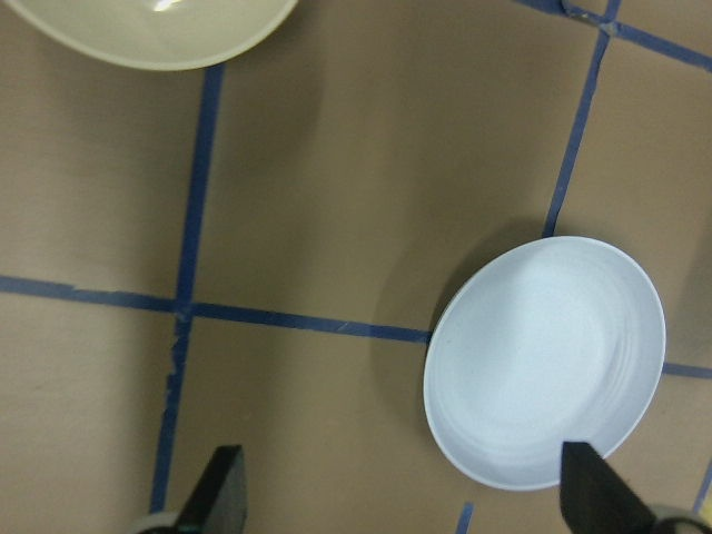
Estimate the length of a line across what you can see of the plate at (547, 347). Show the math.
True size ≈ 20.2 cm
Edge pixels: (429, 425), (657, 297)
Apparent size = √((657 - 429)² + (425 - 297)²) = 261 px
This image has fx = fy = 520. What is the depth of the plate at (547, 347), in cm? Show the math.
Depth = focal length · true size / apparent size = 520 · 20.2 / 261 = 40.2 cm
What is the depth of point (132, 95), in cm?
29.4
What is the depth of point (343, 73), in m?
0.321
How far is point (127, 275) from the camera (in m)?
0.318
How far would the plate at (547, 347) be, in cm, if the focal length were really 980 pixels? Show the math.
Depth = focal length · true size / apparent size = 980 · 20.2 / 261 = 75.8 cm
